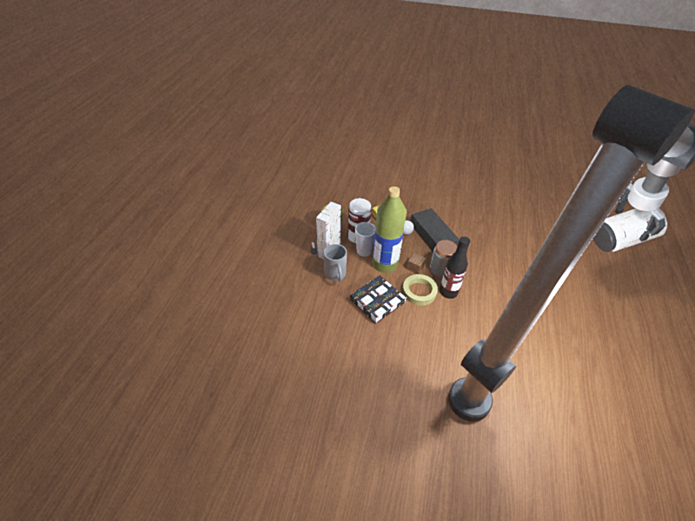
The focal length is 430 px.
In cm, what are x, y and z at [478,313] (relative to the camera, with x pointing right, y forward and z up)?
(40.2, 131.1, -16.4)

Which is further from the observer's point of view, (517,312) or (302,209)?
(302,209)

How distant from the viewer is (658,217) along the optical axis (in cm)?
101.3

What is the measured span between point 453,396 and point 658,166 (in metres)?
0.706

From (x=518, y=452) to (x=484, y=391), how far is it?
0.609 ft

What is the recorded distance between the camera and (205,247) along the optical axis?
147.6 cm

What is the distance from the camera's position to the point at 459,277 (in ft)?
4.175

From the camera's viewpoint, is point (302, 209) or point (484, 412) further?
point (302, 209)

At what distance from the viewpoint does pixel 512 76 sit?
8.095 ft

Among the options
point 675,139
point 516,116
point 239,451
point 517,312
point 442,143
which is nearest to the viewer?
point 675,139

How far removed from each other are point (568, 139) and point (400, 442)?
5.514ft

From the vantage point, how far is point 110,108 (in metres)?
2.115

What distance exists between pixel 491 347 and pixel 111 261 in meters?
1.221

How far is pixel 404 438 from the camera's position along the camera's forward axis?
1.050 m

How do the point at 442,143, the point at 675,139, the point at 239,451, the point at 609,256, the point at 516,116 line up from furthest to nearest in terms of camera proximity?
1. the point at 516,116
2. the point at 442,143
3. the point at 609,256
4. the point at 239,451
5. the point at 675,139

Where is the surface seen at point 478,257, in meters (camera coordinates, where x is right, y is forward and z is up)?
(0.453, 1.475, 0.011)

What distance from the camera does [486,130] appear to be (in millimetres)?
2052

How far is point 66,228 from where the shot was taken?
152.4 centimetres

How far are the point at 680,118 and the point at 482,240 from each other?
3.242ft

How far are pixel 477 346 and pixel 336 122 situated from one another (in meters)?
1.445

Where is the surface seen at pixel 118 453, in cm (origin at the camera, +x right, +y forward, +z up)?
(-54.2, 100.9, -45.8)

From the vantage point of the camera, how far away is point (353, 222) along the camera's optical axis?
143.7 cm

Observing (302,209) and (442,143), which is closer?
(302,209)
